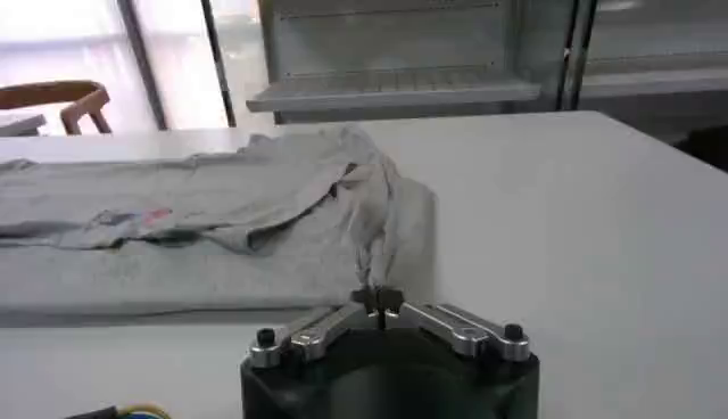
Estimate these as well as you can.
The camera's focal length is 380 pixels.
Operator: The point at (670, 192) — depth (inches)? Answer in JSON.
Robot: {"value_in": 14.3}
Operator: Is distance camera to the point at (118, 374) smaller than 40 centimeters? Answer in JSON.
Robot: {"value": true}
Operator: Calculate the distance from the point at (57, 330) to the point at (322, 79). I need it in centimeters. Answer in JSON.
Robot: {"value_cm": 127.2}
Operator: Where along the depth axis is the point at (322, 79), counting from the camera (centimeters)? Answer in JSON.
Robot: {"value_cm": 138.2}
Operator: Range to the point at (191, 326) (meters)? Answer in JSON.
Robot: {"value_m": 0.246}
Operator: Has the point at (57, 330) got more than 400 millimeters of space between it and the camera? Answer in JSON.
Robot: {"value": false}
